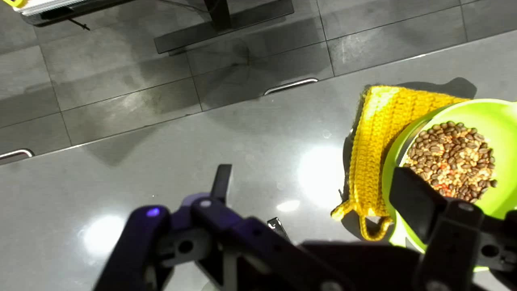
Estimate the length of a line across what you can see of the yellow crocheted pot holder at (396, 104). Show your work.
Actual span ≈ 20.2 cm
Opposite edges: (339, 220), (418, 90)
Span in the image = sqrt((418 - 339)^2 + (220 - 90)^2) = 152 px
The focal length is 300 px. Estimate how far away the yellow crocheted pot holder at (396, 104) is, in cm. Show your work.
Distance from the camera = focal length * actual span / span in the image = 300 * 20.2 / 152 = 39.9 cm
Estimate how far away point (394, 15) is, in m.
1.28
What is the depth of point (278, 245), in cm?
8.6
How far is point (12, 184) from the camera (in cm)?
40.4
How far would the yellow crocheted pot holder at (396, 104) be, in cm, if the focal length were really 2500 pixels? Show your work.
Distance from the camera = focal length * actual span / span in the image = 2500 * 20.2 / 152 = 332.2 cm
